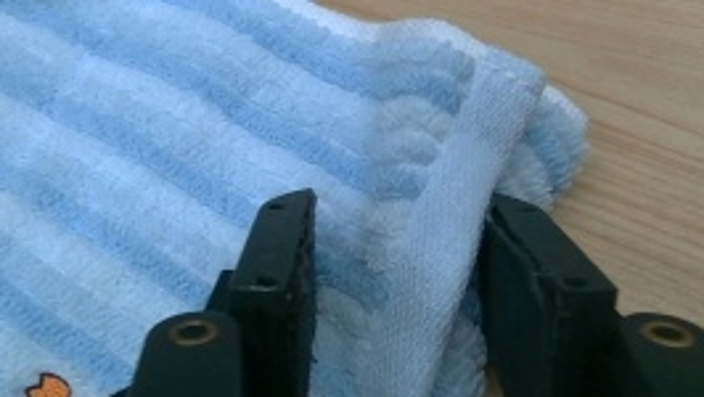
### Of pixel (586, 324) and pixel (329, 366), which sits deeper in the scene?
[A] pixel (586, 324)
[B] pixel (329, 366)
[B]

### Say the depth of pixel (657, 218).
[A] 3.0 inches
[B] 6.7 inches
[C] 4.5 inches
[C]

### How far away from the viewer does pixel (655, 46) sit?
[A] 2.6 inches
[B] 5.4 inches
[B]

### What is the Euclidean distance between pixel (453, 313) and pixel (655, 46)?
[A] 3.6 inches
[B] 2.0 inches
[A]

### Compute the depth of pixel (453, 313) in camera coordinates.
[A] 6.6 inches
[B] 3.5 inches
[B]

